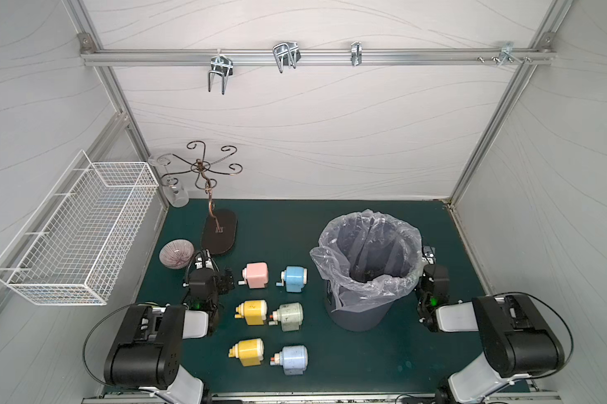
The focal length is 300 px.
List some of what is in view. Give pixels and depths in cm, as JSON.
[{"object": "green pencil sharpener", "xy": [290, 316], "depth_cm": 83.4}, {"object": "yellow pencil sharpener front", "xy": [250, 352], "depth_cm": 78.1}, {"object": "grey trash bin", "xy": [362, 318], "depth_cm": 89.9}, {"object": "bronze mug tree stand", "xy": [219, 230], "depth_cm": 111.5}, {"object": "pink patterned bowl", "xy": [175, 253], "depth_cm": 105.1}, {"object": "white wire basket", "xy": [74, 249], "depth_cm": 69.7}]
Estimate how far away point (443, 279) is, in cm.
75.6
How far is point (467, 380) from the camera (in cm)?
60.6
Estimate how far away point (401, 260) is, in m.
0.780
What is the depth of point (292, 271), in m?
0.930
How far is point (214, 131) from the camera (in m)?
1.030
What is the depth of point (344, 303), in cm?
70.8
